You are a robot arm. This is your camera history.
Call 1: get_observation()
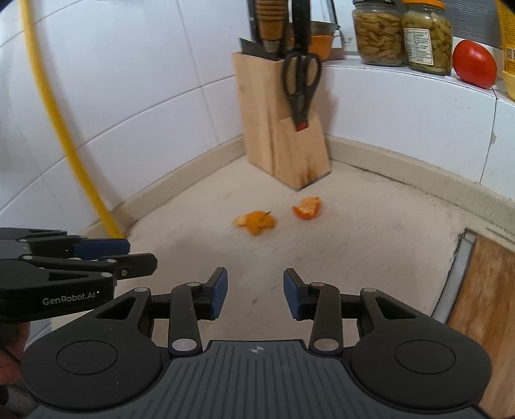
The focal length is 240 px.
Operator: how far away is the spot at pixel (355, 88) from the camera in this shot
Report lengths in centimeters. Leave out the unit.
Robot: 31.3
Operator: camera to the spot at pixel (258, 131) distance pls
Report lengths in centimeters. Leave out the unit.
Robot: 37.2
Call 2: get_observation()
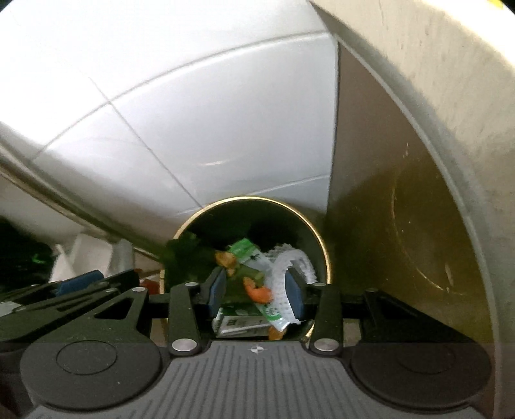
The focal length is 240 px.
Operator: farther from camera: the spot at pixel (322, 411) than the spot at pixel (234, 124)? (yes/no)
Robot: no
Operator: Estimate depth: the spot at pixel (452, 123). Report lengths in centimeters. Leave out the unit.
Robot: 8.1
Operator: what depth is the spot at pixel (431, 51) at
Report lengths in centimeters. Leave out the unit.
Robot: 7.1
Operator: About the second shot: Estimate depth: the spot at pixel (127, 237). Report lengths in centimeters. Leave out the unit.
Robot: 38.6
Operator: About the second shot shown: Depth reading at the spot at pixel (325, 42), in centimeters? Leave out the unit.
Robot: 17.1
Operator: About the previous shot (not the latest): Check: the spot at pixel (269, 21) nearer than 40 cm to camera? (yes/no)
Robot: yes
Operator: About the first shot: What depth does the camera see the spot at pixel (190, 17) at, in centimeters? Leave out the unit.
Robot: 31.1
